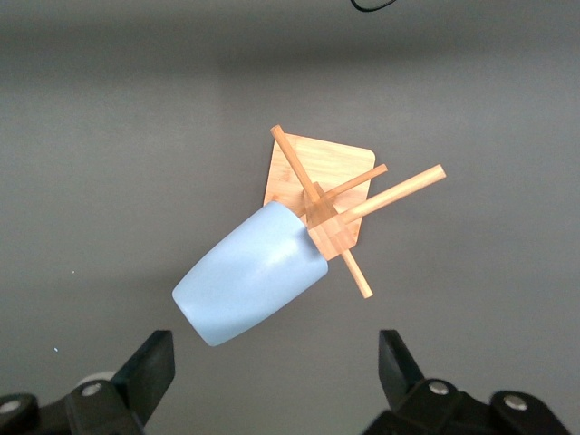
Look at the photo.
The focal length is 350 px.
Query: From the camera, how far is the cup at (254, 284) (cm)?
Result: Maybe 25.1 cm.
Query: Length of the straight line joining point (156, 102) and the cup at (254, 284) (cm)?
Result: Estimated: 43.2 cm.
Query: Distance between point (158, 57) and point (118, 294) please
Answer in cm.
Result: Straight line: 40.2 cm.
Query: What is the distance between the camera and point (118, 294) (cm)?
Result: Roughly 60.9 cm.
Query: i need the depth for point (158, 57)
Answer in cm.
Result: Around 55.0 cm.
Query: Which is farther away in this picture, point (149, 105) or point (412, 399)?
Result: Point (149, 105) is deeper.
